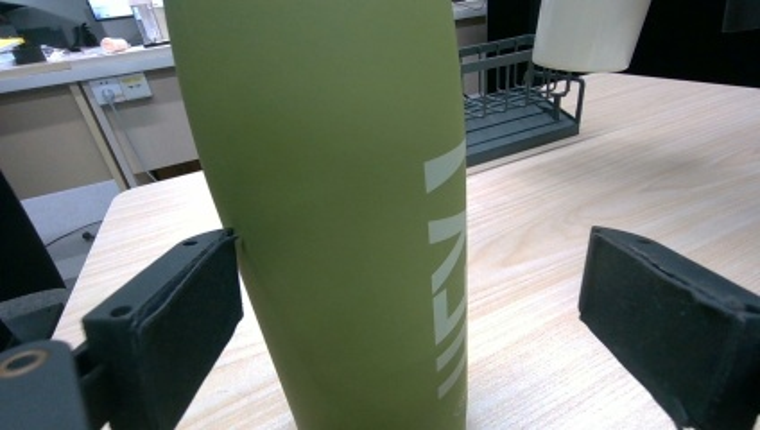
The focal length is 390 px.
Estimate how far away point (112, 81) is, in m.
1.320
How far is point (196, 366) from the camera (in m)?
0.074
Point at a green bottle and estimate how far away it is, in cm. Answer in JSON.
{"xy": [319, 85], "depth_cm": 7.2}
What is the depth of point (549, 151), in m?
0.420
